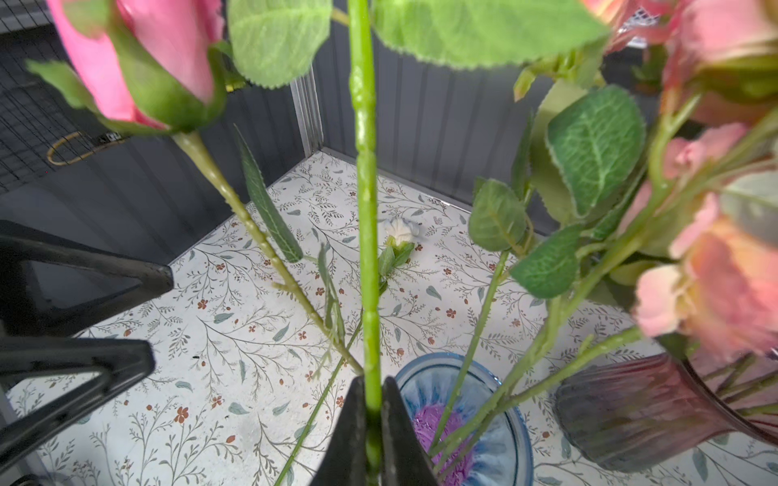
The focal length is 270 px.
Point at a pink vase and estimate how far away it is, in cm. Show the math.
Pixel: (636, 410)
Endpoints: (655, 356), (674, 455)
Apparent size = sqrt((674 - 655)^2 + (455 - 356)^2) = 101 px
Actual size: about 9.2 cm
Depth = focal length * actual size / apparent size = 270 * 9.2 / 101 = 24.6 cm
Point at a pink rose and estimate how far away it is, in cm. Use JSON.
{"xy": [174, 27], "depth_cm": 7.9}
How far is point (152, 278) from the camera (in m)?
0.161
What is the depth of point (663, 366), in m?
0.250
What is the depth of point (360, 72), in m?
0.059
